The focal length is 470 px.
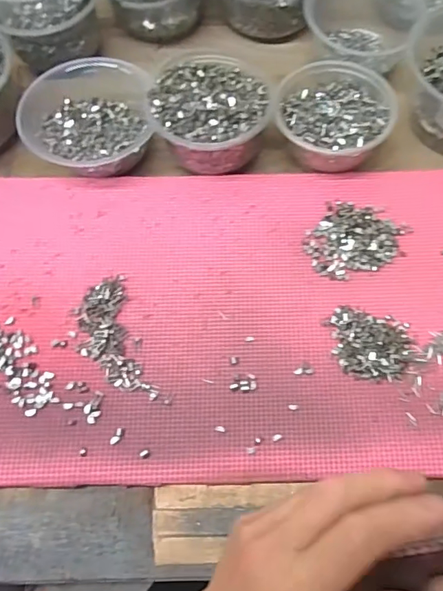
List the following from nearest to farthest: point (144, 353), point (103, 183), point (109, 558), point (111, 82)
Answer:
point (109, 558)
point (144, 353)
point (103, 183)
point (111, 82)

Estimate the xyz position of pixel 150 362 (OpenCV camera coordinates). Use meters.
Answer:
(-0.053, 0.052, 0.365)

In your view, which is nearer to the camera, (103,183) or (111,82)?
(103,183)

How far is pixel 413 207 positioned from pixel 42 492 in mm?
378

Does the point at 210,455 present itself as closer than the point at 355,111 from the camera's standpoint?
Yes

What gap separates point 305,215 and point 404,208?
0.089 metres

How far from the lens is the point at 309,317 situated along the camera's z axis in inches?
14.74

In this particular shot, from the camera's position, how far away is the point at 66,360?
14.51 inches

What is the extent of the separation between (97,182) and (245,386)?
0.235 metres

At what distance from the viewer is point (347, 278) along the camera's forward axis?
0.387 metres

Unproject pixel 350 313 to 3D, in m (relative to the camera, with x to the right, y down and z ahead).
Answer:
(0.102, 0.015, 0.367)

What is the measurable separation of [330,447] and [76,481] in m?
0.181

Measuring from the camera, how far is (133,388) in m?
0.354

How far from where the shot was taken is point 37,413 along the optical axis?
1.147 feet

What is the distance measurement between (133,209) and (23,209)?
0.096 metres

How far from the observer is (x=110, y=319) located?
0.381 m

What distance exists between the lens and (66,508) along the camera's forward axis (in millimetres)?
333

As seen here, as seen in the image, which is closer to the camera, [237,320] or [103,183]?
[237,320]

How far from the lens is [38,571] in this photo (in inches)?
12.49

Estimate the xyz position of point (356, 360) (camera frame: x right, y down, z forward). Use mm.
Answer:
(103, 50, 350)

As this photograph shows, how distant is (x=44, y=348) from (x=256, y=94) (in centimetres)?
27.5

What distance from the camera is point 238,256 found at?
40.7 centimetres

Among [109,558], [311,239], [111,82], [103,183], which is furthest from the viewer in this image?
[111,82]
